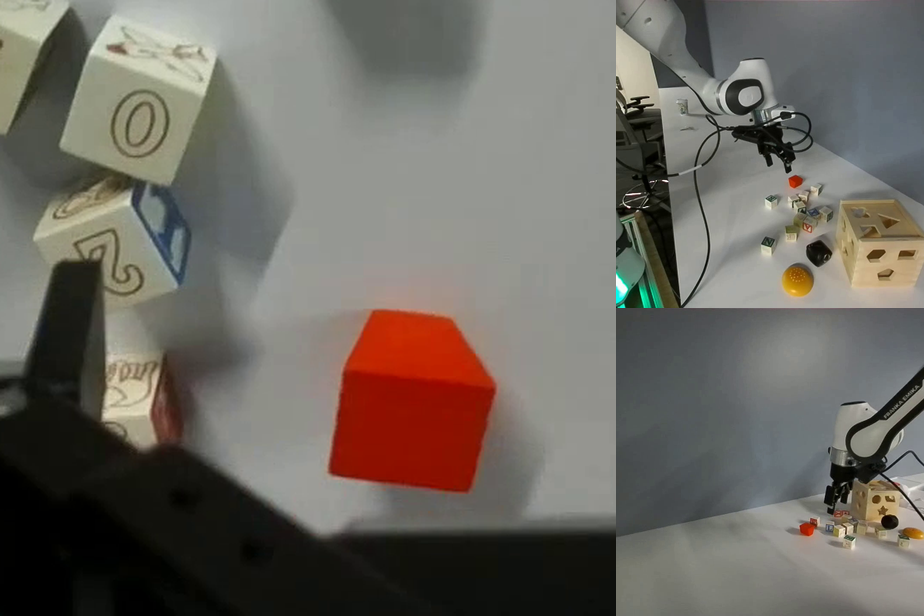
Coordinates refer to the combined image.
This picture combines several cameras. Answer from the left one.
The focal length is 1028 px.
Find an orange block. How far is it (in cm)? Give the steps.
Location: (410, 409)
Edge pixels: (403, 486), (429, 314)
Apparent size = √((429 − 403)² + (486 − 314)²) = 174 px
True size ≈ 4.9 cm
Distance from the camera = focal length × true size / apparent size = 1028 × 4.9 / 174 = 28.9 cm
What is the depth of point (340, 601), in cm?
7.6
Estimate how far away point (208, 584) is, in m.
0.08
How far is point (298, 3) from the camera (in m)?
0.27
